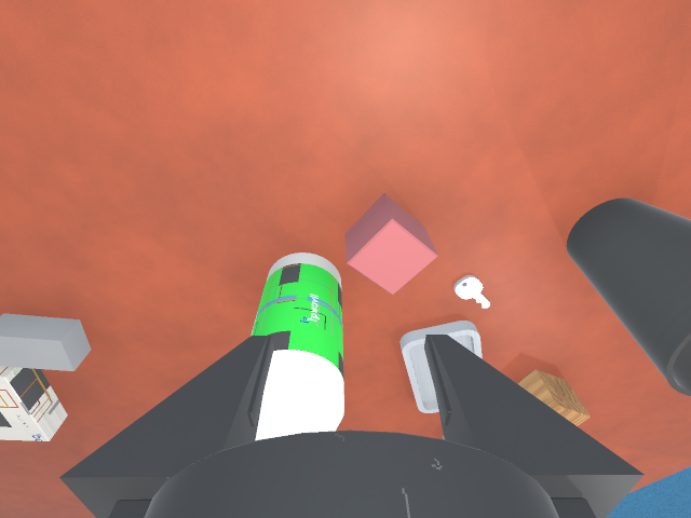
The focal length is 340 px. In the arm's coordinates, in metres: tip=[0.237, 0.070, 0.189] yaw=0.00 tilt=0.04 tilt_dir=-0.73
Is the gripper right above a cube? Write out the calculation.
Cube: at (389, 245)
Where the gripper would land: (342, 192)
Error right in the image ≈ 0.028 m
Error up in the image ≈ -0.018 m
Image right, in the arm's axes = (cos(yaw), sin(yaw)) = (cos(0.00), sin(0.00)) = (1.000, 0.000)
Image up, in the arm's axes = (-sin(yaw), cos(yaw)) = (0.000, 1.000)
Move = error right * image right + error up * image up = 0.028 * (1.000, 0.000) + (-0.018) * (0.000, 1.000) = (0.028, -0.018) m
New position = tip + move = (0.237, 0.070) + (0.028, -0.018) = (0.265, 0.052) m
Distance to move = sqrt(0.028^2 + (-0.018)^2) = 0.033 m
Lined up (within 0.02 m)? 0.033 >= 0.02, so no
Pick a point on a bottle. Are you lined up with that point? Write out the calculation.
Bottle: at (302, 346)
Where the gripper would land: (342, 192)
Error right in the image ≈ -0.023 m
Error up in the image ≈ -0.049 m
Image right, in the arm's axes = (cos(yaw), sin(yaw)) = (cos(0.00), sin(0.00)) = (1.000, 0.000)
Image up, in the arm's axes = (-sin(yaw), cos(yaw)) = (0.000, 1.000)
Move = error right * image right + error up * image up = -0.023 * (1.000, 0.000) + (-0.049) * (0.000, 1.000) = (-0.023, -0.049) m
New position = tip + move = (0.237, 0.070) + (-0.023, -0.049) = (0.214, 0.021) m
Distance to move = sqrt((-0.023)^2 + (-0.049)^2) = 0.054 m
Lined up (within 0.02 m)? 0.054 >= 0.02, so no
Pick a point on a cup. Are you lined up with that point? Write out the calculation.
Cup: at (641, 277)
Where the gripper would land: (342, 192)
Error right in the image ≈ 0.166 m
Error up in the image ≈ -0.024 m
Image right, in the arm's axes = (cos(yaw), sin(yaw)) = (cos(0.00), sin(0.00)) = (1.000, 0.000)
Image up, in the arm's axes = (-sin(yaw), cos(yaw)) = (0.000, 1.000)
Move = error right * image right + error up * image up = 0.166 * (1.000, 0.000) + (-0.024) * (0.000, 1.000) = (0.166, -0.024) m
New position = tip + move = (0.237, 0.070) + (0.166, -0.024) = (0.403, 0.046) m
Distance to move = sqrt(0.166^2 + (-0.024)^2) = 0.168 m
Lined up (within 0.02 m)? 0.168 >= 0.02, so no
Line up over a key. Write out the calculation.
Key: at (471, 289)
Where the gripper would land: (342, 192)
Error right in the image ≈ 0.105 m
Error up in the image ≈ -0.086 m
Image right, in the arm's axes = (cos(yaw), sin(yaw)) = (cos(0.00), sin(0.00)) = (1.000, 0.000)
Image up, in the arm's axes = (-sin(yaw), cos(yaw)) = (0.000, 1.000)
Move = error right * image right + error up * image up = 0.105 * (1.000, 0.000) + (-0.086) * (0.000, 1.000) = (0.105, -0.086) m
New position = tip + move = (0.237, 0.070) + (0.105, -0.086) = (0.342, -0.016) m
Distance to move = sqrt(0.105^2 + (-0.086)^2) = 0.136 m
Already lined up (within 0.02 m)? 0.136 >= 0.02, so no
